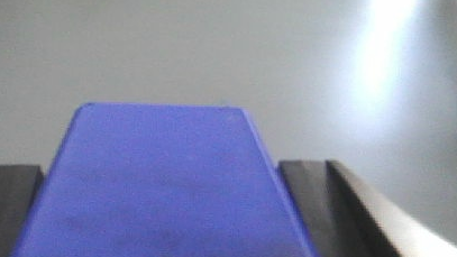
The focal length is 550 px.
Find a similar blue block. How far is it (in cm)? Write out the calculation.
Position in the image: (163, 230)
Edges: (27, 220), (299, 220)
Size in the image = 299 - 27 = 272 px
Actual size ~ 4.1 cm
Depth = focal length * actual size / size in the image = 550 * 4.1 / 272 = 8.3 cm
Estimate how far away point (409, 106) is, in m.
1.92
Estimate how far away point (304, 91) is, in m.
1.97
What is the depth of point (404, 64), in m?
2.17
